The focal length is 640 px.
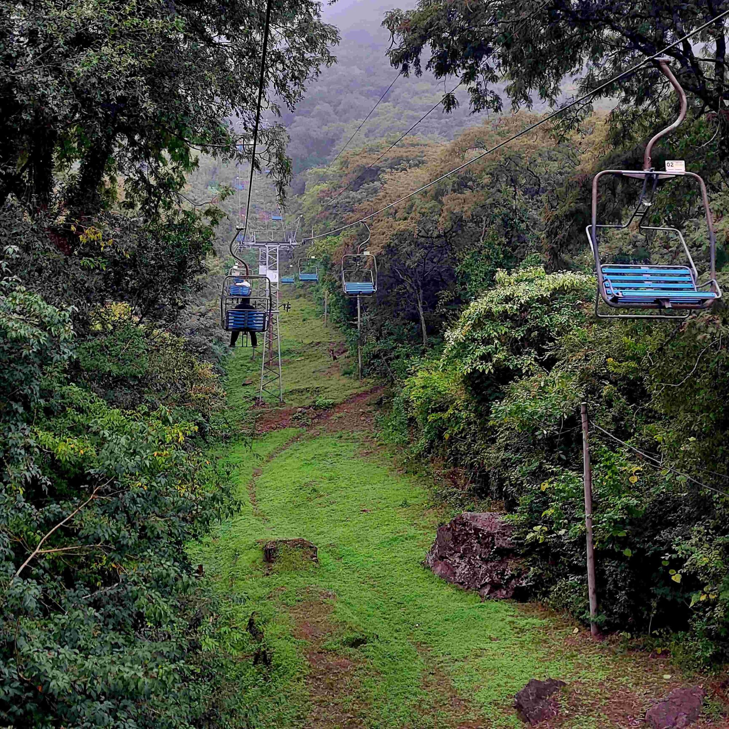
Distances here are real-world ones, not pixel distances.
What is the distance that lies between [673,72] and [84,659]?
8326 mm

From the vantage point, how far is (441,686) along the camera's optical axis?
25.8 ft

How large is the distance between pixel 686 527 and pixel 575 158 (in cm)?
1453

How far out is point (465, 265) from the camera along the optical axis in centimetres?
1889

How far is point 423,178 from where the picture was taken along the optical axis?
21.6 meters

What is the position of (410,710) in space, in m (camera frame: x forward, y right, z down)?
(7.41, 0.53, 4.01)

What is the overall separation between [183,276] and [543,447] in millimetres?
6644

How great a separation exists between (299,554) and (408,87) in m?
53.2

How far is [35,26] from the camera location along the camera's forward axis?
6270 millimetres

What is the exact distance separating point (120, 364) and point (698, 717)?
23.6 feet

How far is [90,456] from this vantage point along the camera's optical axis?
4.84 meters

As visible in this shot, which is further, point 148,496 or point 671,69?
point 671,69

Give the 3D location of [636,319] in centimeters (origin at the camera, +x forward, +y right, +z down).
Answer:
(494, 210, -35)

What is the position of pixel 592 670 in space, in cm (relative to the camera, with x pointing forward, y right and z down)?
(763, 273, 365)

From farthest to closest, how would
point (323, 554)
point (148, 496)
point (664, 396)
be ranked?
point (323, 554) > point (664, 396) > point (148, 496)

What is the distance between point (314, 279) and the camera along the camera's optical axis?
119ft

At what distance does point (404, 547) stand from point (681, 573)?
572cm

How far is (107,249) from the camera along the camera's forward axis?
28.8ft

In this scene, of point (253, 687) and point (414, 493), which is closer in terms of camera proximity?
point (253, 687)

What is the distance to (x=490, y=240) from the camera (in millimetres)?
18531

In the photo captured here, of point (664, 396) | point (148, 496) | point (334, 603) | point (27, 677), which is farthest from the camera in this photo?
point (334, 603)

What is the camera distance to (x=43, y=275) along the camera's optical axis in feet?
22.1

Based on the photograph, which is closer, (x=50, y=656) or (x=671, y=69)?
(x=50, y=656)
